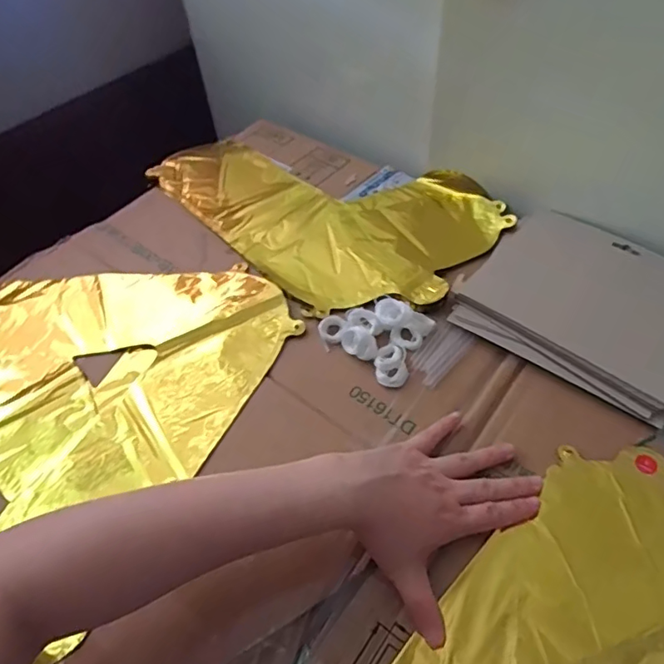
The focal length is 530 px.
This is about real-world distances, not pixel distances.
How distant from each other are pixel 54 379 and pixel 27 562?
235 millimetres

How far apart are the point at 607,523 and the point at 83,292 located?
0.515 metres

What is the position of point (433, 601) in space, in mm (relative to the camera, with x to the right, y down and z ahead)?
(67, 177, 345)

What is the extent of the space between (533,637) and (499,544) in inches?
2.30

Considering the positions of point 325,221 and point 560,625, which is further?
point 325,221

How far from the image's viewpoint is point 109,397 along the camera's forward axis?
18.26 inches

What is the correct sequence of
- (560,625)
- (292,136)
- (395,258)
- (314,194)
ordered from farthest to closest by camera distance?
(292,136) > (314,194) > (395,258) > (560,625)

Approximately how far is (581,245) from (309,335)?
0.293 metres

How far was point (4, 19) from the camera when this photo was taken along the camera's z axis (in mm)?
910

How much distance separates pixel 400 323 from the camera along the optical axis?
482 millimetres

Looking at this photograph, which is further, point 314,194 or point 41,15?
point 41,15

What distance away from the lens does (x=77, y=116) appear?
2.885 feet

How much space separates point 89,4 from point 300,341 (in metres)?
0.977

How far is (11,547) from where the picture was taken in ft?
0.924

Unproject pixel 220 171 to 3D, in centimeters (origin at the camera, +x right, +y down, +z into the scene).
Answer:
(-14.5, -20.8, 68.2)

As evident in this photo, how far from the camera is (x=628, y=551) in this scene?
36.4cm

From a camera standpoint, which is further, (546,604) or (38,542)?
(546,604)

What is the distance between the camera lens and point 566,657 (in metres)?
0.328

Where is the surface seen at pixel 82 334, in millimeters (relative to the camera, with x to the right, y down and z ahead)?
(-241, 3, 508)

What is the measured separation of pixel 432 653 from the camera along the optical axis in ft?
1.100

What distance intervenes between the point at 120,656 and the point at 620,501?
37.5cm

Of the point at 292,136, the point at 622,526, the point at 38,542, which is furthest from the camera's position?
the point at 292,136

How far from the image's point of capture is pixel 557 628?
338mm
